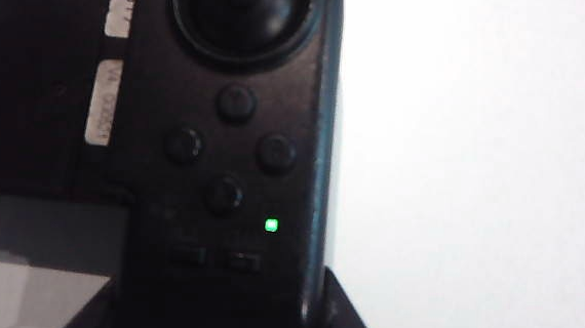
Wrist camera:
- How far are the fingers' ends from the remote control at pixel (137, 40) (centimeters)? Return JSON.
- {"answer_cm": 5.7}
